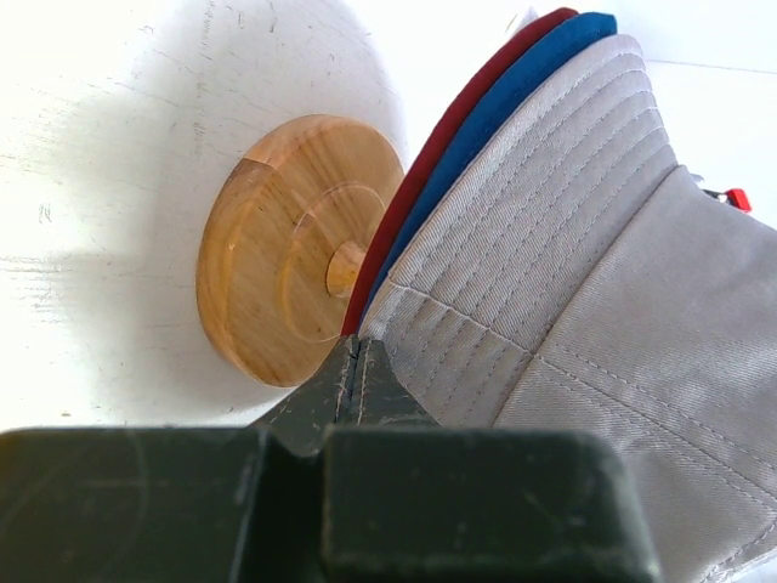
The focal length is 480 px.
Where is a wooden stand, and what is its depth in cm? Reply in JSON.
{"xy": [300, 205], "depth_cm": 22.8}
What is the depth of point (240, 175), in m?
0.213
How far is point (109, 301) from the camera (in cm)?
18.6
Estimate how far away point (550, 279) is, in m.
0.136
